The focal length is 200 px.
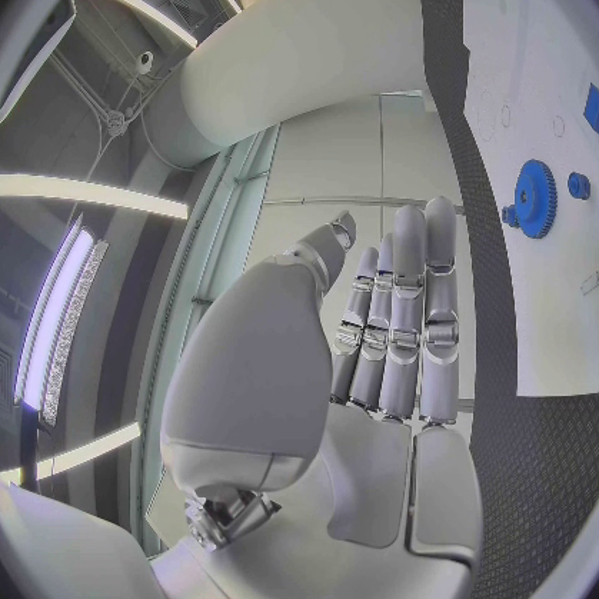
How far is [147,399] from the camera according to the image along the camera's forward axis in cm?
127.3

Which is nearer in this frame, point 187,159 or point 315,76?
point 315,76

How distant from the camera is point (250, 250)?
1.326 m

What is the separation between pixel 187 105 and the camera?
3.774ft

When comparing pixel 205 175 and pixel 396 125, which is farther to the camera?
pixel 205 175

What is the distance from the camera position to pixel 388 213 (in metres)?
1.015

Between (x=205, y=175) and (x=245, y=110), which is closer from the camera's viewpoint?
(x=245, y=110)

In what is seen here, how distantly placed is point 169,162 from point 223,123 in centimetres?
76.4

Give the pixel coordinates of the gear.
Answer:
(535, 219)

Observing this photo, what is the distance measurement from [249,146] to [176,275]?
1776 millimetres

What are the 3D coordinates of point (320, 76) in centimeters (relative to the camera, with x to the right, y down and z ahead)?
(13.2, -122.8, 99.1)

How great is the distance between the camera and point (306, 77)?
3.317 ft

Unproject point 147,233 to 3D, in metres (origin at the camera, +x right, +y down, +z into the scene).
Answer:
(-1.428, -0.477, 1.476)

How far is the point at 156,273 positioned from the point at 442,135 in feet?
8.289

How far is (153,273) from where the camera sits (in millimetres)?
1530

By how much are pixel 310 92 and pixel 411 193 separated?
929mm

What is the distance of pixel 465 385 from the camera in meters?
0.684

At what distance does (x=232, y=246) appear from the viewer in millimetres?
1850
